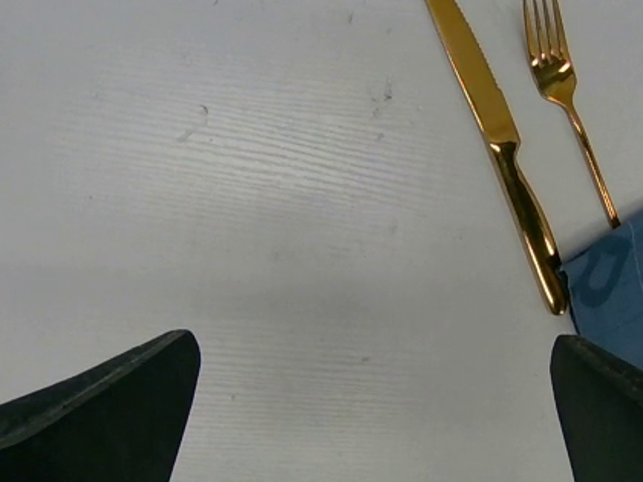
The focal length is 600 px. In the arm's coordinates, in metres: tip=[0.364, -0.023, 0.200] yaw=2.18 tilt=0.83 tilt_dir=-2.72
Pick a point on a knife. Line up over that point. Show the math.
Knife: pixel (493, 130)
Where the gripper would land: (320, 286)
Error right in the picture ≈ 0.094 m
Error up in the picture ≈ 0.086 m
Picture right, in the arm's axes = (cos(yaw), sin(yaw)) = (cos(2.18), sin(2.18)) = (-0.572, 0.820)
Picture up, in the arm's axes = (-sin(yaw), cos(yaw)) = (-0.820, -0.572)
Move = error right × picture right + error up × picture up = 0.094 × (-0.572, 0.820) + 0.086 × (-0.820, -0.572) = (-0.124, 0.028) m
New position = tip + move = (0.364, -0.023) + (-0.124, 0.028) = (0.240, 0.005) m
Distance to move = √((-0.124)² + 0.028²) = 0.127 m
Lined up to begin with (within 0.02 m)? 0.127 ≥ 0.02, so no
